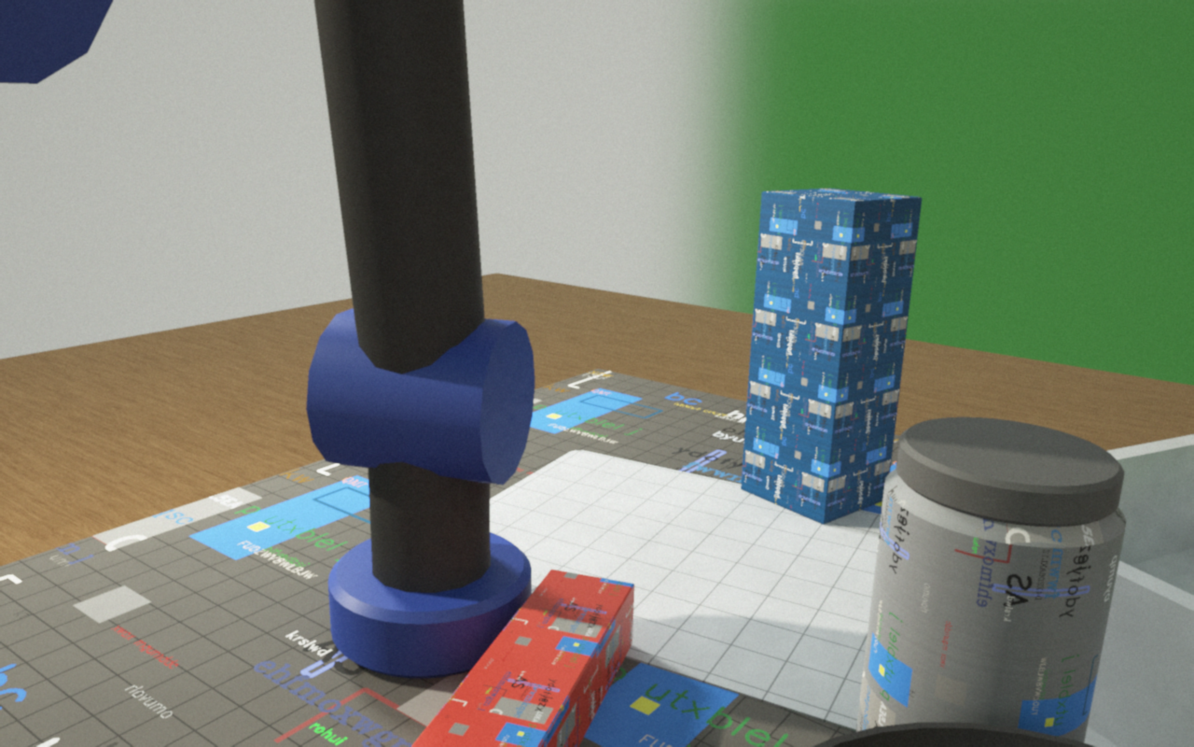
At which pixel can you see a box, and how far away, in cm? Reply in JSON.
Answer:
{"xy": [827, 347], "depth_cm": 58.9}

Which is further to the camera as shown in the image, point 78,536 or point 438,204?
point 78,536

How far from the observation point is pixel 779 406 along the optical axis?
62.8 centimetres

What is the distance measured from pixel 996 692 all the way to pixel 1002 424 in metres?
0.105

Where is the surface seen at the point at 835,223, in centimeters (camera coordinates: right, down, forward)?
(14.5, -9.1, 57.1)

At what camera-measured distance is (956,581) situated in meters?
0.327

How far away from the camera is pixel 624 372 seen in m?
4.268

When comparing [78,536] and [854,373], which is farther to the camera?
[78,536]

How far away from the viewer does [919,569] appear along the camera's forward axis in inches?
13.27

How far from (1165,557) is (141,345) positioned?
4687 mm

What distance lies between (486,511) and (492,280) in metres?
6.072

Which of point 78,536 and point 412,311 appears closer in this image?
point 412,311

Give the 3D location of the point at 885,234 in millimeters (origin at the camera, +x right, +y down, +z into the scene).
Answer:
(180, -87, 584)

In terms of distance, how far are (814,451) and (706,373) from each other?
3696 mm

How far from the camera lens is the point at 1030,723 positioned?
1.087ft

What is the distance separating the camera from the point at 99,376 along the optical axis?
13.083 ft

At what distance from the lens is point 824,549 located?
58.0 centimetres

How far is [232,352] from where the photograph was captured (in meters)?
4.429
